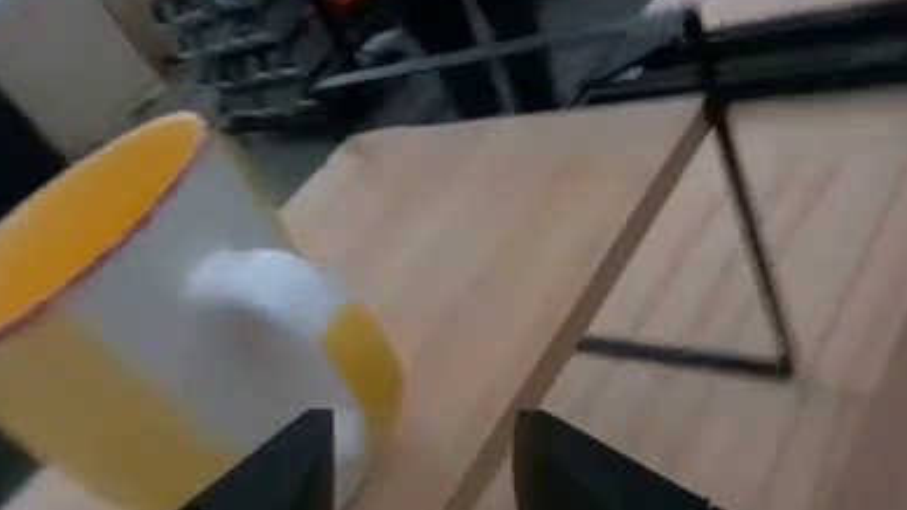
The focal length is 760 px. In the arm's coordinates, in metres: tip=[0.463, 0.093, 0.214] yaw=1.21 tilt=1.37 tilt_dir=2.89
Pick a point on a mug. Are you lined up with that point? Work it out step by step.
Mug: pixel (143, 326)
Going straight down, the gripper lands: below the image
Error right in the image ≈ -0.060 m
Error up in the image ≈ 0.055 m
Image right, in the arm's axes = (cos(yaw), sin(yaw)) = (cos(1.21), sin(1.21)) = (0.353, 0.936)
Image up, in the arm's axes = (-sin(yaw), cos(yaw)) = (-0.936, 0.353)
Move = error right × image right + error up × image up = -0.060 × (0.353, 0.936) + 0.055 × (-0.936, 0.353) = (-0.073, -0.037) m
Goal = tip + move = (0.463, 0.093) + (-0.073, -0.037) = (0.390, 0.056) m
Length of the move = √((-0.073)² + (-0.037)²) = 0.082 m
Lined up (within 0.02 m)? 0.082 ≥ 0.02, so no
